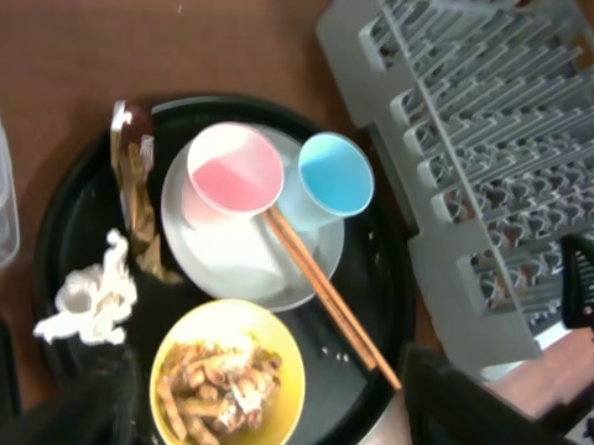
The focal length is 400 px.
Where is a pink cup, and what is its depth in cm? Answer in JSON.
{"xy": [234, 179], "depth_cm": 32.4}
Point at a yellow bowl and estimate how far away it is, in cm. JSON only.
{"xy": [223, 317], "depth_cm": 33.4}
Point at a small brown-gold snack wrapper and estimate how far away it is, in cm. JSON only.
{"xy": [131, 119], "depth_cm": 34.2}
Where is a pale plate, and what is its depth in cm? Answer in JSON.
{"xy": [236, 263], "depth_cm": 37.5}
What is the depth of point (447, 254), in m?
0.429
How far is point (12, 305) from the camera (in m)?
0.295
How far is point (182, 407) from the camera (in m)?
0.297
